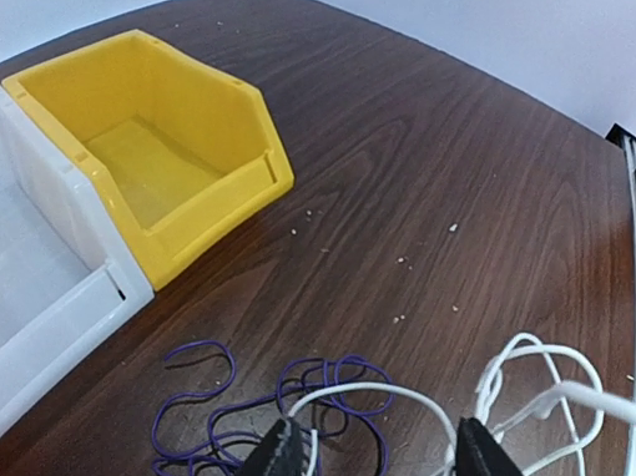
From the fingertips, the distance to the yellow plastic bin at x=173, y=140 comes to 11.4 in.
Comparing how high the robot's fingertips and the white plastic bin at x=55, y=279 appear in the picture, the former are lower.
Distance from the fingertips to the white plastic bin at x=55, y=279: 8.6 in.
